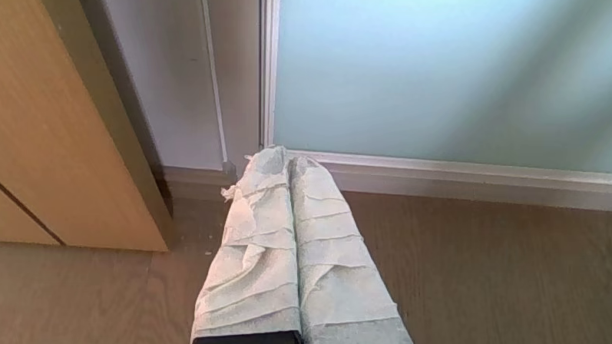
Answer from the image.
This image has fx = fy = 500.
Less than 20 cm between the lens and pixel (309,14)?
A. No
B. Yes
A
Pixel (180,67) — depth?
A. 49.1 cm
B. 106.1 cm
A
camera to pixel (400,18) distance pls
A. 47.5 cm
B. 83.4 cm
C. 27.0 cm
A
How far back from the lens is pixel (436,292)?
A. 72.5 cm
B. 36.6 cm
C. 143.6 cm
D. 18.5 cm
A
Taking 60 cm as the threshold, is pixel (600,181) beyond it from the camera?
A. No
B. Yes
B
